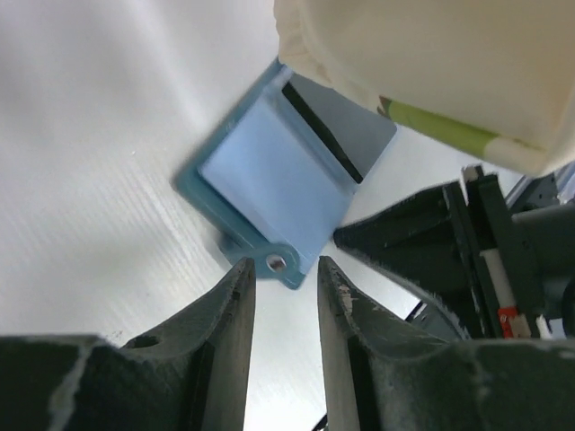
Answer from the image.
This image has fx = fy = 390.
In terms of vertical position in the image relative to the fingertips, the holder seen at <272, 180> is further up.
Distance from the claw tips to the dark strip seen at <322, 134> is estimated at 4.5 in.
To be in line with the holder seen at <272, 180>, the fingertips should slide 0.3 in to the left.
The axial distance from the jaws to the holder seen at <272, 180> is 2.9 in.
